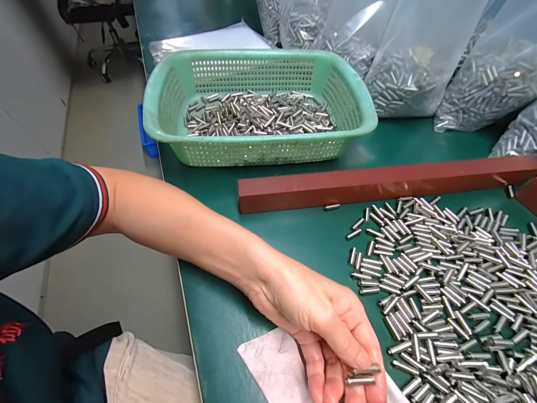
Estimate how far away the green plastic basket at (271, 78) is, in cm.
36.6
